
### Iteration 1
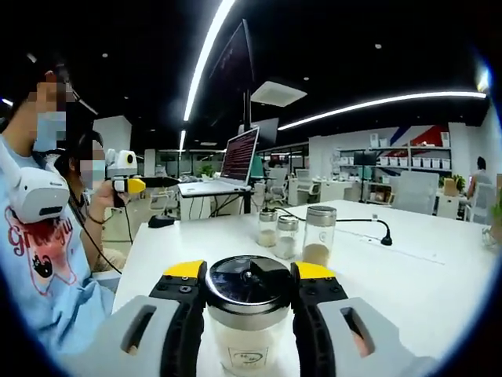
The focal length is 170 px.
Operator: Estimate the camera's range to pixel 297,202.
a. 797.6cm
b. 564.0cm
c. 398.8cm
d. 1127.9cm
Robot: c. 398.8cm
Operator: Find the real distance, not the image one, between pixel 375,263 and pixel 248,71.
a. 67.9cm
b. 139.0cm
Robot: a. 67.9cm

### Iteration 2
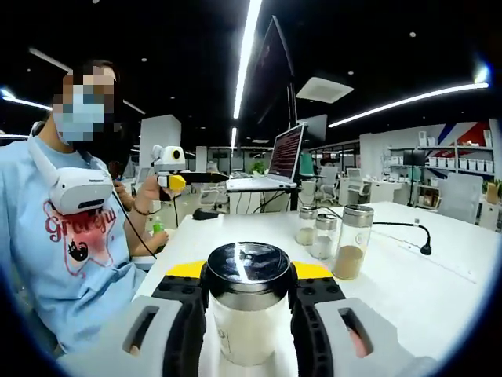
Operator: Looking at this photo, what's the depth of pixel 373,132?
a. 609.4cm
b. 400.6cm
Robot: b. 400.6cm
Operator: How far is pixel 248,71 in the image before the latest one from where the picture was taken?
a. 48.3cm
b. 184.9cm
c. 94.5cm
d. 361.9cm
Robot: a. 48.3cm
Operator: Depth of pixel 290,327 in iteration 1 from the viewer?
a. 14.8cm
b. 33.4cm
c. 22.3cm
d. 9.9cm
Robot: a. 14.8cm
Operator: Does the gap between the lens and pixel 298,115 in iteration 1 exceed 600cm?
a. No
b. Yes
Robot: a. No
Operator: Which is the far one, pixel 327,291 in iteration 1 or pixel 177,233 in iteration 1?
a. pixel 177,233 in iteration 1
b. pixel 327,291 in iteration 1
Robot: a. pixel 177,233 in iteration 1
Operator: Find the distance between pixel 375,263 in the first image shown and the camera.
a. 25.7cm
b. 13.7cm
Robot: a. 25.7cm
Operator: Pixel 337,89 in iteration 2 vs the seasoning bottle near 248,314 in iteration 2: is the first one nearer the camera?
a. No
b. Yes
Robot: a. No
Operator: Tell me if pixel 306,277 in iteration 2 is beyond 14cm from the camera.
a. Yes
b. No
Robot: b. No
